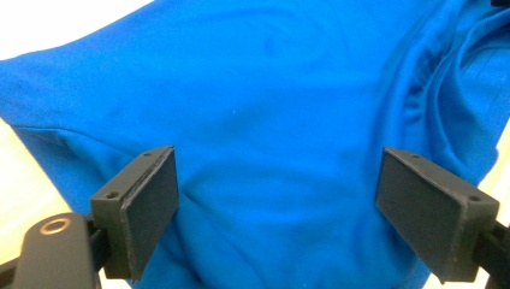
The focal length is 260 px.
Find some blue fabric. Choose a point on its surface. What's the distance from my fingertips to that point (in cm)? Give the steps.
Where the fingertips would meet: pixel (277, 161), depth ≈ 11.4 cm
Blue fabric: pixel (282, 86), depth ≈ 13.6 cm
Forward = object depth − fingertip depth = 13.6 − 11.4 = 2.2 cm
Right of the fingertips ≈ 0.4 cm
Down from the fingertips ≈ -3.8 cm
Straight-line distance = √(forward² + right² + down²) = √(2.2² + 0.4² + (-3.8)²) = 4.4 cm
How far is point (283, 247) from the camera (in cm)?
8.8
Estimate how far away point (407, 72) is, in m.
0.14
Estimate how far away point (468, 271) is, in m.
0.07
